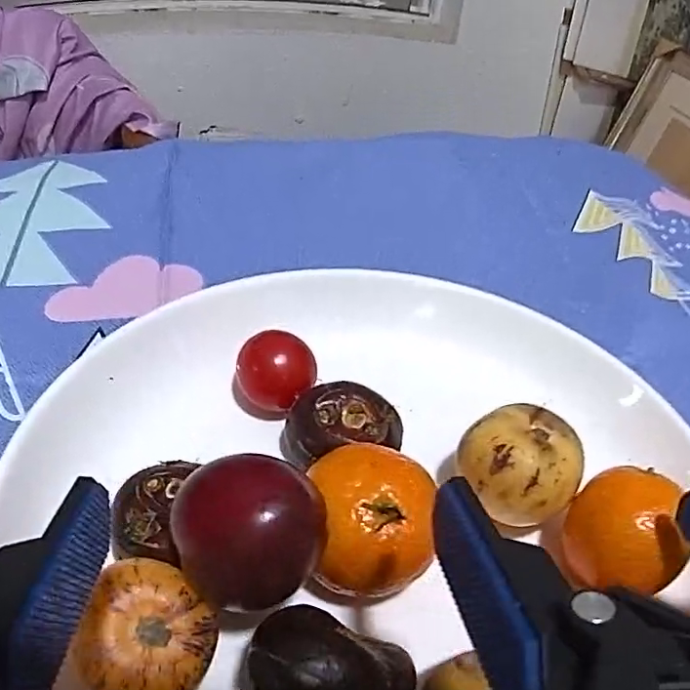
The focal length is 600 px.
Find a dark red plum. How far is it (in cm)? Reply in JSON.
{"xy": [247, 532], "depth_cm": 13.3}
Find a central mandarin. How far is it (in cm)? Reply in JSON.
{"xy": [371, 518], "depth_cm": 15.4}
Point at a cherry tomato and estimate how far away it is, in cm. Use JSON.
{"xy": [276, 370], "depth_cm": 21.8}
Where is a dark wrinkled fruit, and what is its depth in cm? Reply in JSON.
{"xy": [329, 667], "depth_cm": 12.0}
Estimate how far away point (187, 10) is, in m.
1.08
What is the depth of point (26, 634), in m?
0.07
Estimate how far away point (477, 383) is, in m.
0.25
